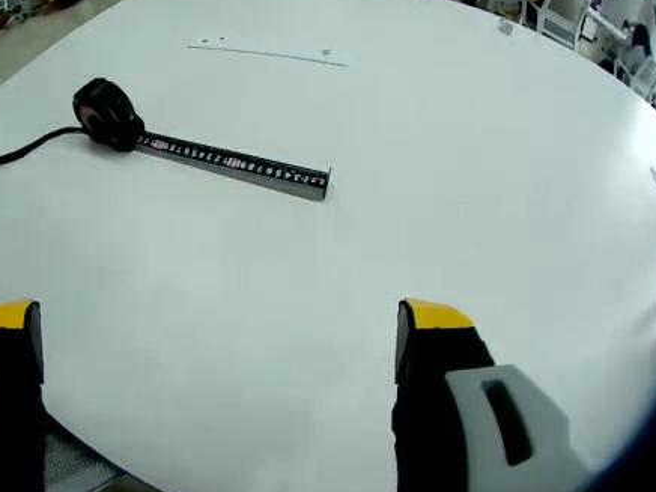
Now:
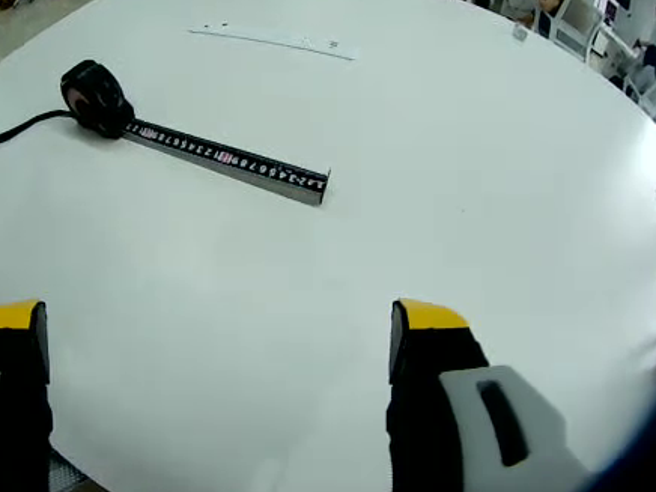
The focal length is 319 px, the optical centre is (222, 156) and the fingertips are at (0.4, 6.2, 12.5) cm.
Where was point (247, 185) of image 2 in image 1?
[255, 188]
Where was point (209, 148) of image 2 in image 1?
[218, 155]
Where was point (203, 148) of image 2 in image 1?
[213, 155]
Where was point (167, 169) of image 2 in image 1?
[179, 177]
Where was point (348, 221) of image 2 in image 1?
[350, 220]
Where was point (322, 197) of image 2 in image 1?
[325, 194]
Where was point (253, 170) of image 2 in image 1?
[260, 173]
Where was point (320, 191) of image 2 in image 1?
[323, 188]
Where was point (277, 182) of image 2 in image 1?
[283, 182]
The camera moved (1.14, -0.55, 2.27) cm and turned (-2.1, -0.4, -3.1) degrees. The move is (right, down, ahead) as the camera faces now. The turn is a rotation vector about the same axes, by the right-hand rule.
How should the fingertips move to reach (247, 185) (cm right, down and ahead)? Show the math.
Match in image 1: (255, 188)
Lens distortion: small
Corrected for the turn = (255, 188) rotated by (2.1, 0.4, 3.1) degrees = (256, 178)
Shift in x = 256 − 247 = 9 px, too small to triangulate
Estimated depth ≈ 30.1 cm
Right of the camera = (x − centre x) × depth / focal length = (247 − 222) × 30.1 / 319 = 2.4 cm
Down from the camera = (y − centre y) × depth / focal length = (185 − 156) × 30.1 / 319 = 2.7 cm
Offset = (right, down, depth) − fingertips = (2.4, 2.7, 30.1) − (0.4, 6.2, 12.5) = (2.0, -3.5, 17.6) cm
Between the fingers? no
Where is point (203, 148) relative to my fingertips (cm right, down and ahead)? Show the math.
Match in image 1: (213, 155)
Lens distortion: too large to triangulate
Estimated depth ≈ 32.5 cm
Right of the camera = (x − centre x) × depth / focal length = (203 − 222) × 32.5 / 319 = -1.9 cm
Down from the camera = (y − centre y) × depth / focal length = (148 − 156) × 32.5 / 319 = -0.8 cm
Offset = (right, down, depth) − fingertips = (-1.9, -0.8, 32.5) − (0.4, 6.2, 12.5) = (-2.3, -7.0, 20.0) cm
Between the fingers? no
